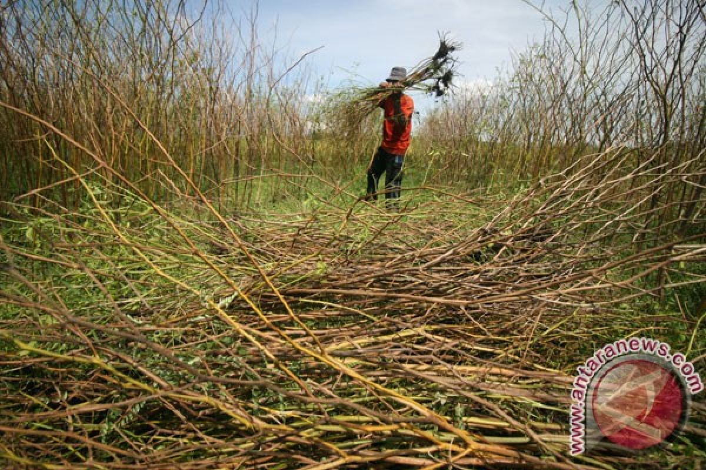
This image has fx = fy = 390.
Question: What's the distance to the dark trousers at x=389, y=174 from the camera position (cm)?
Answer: The depth is 477.9 cm.

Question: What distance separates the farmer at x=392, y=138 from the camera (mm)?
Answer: Its depth is about 4622 mm.

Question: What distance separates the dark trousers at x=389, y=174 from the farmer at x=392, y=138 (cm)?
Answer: I get 42.3 cm.

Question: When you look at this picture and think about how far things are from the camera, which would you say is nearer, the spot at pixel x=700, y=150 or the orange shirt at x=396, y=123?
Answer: The spot at pixel x=700, y=150 is closer to the camera.

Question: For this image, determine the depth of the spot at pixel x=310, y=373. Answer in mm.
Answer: Approximately 1666 mm.

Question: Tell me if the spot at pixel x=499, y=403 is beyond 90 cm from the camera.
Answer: Yes.

